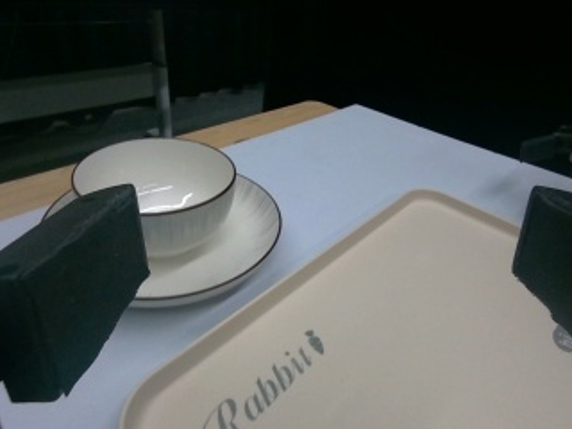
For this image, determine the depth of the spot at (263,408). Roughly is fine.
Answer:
roughly 22 cm
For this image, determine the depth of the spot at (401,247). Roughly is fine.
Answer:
roughly 36 cm
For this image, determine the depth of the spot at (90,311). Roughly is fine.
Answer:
roughly 7 cm
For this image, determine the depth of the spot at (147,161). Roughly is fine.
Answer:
roughly 33 cm
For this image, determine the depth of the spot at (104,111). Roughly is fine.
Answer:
roughly 213 cm
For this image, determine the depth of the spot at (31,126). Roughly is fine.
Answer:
roughly 190 cm
